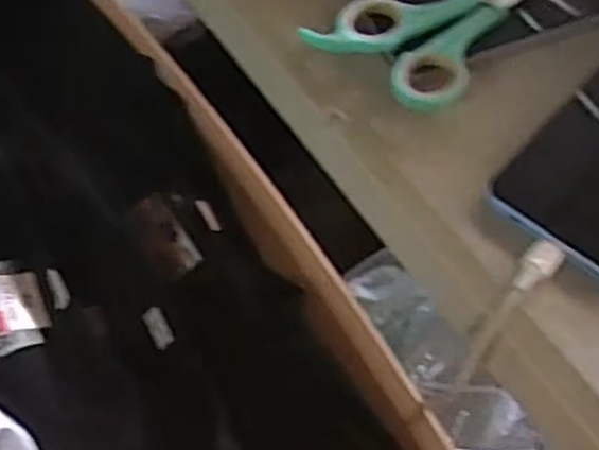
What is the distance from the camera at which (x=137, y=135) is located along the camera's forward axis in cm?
45.3

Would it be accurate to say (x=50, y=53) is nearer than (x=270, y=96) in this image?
No

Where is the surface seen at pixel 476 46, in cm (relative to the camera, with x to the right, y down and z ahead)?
(8.8, -8.9, 41.3)

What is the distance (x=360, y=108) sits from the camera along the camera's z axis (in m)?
0.401

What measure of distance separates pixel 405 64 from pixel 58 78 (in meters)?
0.205

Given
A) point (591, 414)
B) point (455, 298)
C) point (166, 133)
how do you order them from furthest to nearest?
point (166, 133) → point (455, 298) → point (591, 414)

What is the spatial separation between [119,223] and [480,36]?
0.207 m

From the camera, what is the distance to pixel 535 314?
342 millimetres

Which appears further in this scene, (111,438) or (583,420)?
(111,438)

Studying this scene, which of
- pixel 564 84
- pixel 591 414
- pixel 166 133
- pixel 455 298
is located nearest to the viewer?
pixel 591 414

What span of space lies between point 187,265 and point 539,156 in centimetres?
17.8

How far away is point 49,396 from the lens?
38.9 centimetres

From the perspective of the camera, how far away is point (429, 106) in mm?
389

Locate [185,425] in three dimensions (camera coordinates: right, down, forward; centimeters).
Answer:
(-5.2, 9.0, 37.1)

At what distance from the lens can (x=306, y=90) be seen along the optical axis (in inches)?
16.19

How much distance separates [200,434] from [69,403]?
2.70 inches

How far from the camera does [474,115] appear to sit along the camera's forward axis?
394 mm

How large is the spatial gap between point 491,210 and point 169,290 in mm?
161

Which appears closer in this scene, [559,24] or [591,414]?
[591,414]

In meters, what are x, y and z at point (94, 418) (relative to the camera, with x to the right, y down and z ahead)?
(-0.095, 0.090, 0.380)

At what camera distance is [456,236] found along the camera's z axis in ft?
1.180

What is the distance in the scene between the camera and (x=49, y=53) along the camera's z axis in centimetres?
48.5
